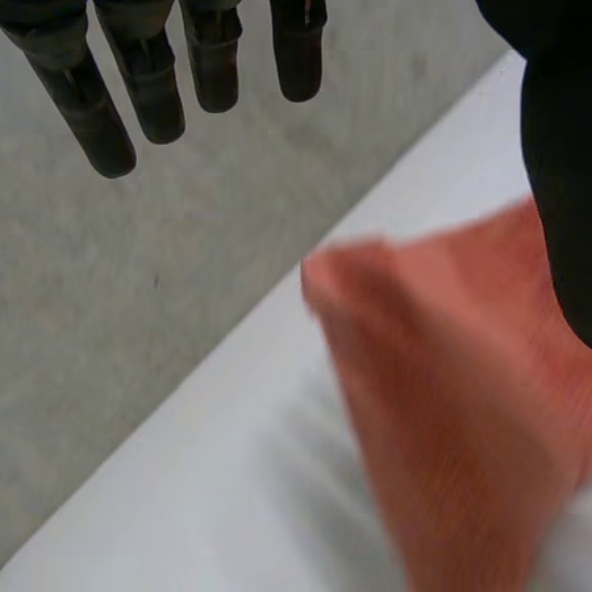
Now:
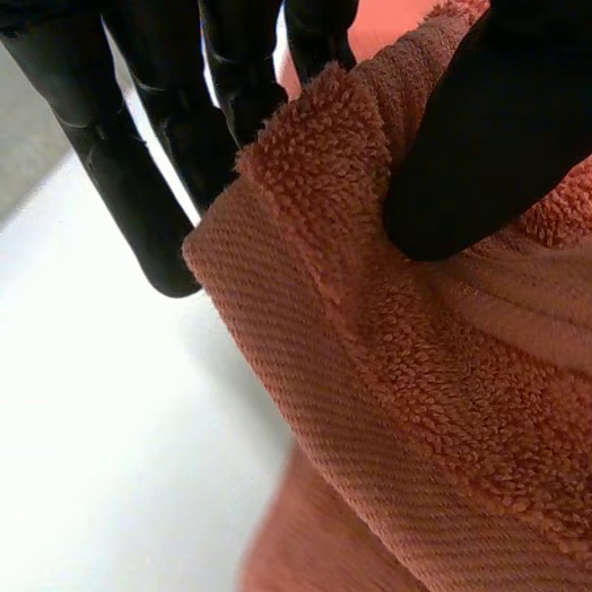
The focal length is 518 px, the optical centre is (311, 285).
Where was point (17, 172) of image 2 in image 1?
[242, 291]
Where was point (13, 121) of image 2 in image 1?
[245, 247]
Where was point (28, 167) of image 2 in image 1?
[251, 287]
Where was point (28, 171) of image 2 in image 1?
[251, 290]
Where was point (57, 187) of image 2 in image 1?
[281, 307]
